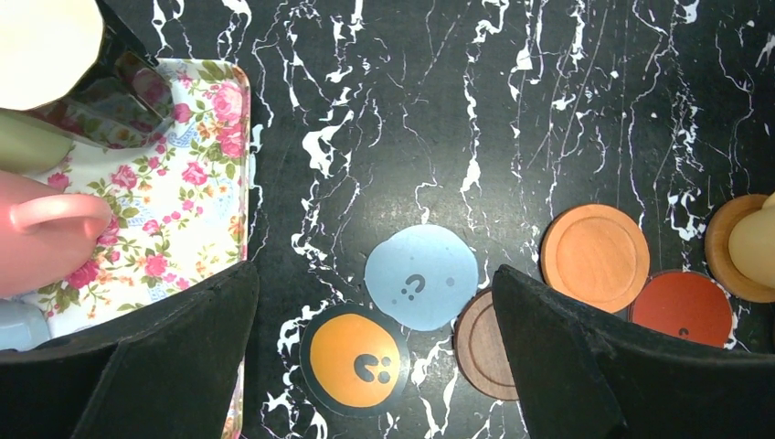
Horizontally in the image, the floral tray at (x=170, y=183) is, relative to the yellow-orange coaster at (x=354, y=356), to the left.
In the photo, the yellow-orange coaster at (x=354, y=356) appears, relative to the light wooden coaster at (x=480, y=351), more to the left.
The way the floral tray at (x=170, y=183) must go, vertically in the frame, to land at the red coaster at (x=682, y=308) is down.
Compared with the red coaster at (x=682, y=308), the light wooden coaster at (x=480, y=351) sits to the left in the photo.
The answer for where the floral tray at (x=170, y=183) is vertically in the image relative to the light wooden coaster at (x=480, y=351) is up.
